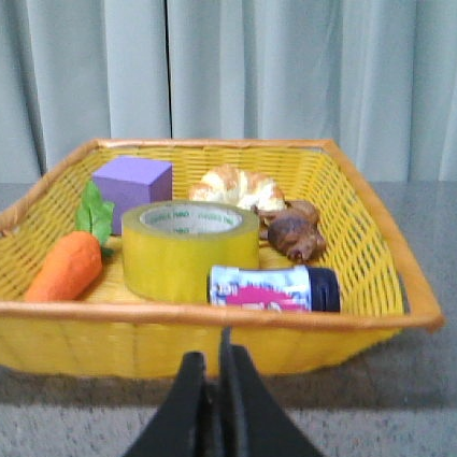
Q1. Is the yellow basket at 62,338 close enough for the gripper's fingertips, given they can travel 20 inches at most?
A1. yes

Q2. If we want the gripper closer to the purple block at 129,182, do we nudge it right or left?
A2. left

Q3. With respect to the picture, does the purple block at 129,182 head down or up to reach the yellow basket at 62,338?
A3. down

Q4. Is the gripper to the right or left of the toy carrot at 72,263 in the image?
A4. right

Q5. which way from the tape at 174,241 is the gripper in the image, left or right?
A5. right

